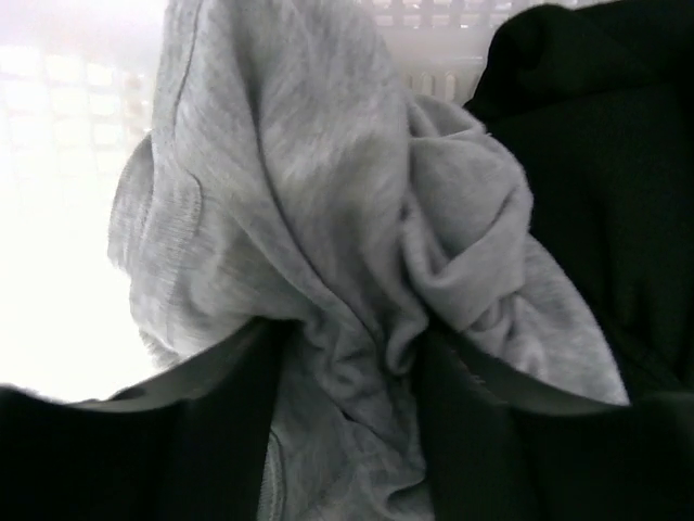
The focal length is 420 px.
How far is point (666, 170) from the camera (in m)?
0.114
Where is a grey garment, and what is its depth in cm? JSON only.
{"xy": [295, 189], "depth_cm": 10.6}
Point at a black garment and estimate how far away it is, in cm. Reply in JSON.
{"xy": [587, 89], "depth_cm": 12.8}
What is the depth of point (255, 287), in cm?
11.5
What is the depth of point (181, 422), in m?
0.060
